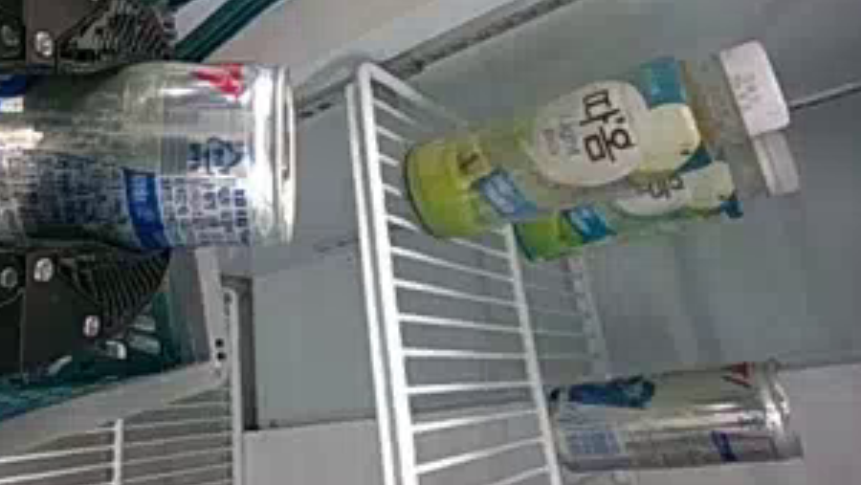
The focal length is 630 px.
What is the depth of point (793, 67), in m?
0.43
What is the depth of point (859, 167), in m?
0.47
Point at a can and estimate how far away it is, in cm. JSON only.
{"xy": [681, 420], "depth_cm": 35.4}
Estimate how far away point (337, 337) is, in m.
0.72
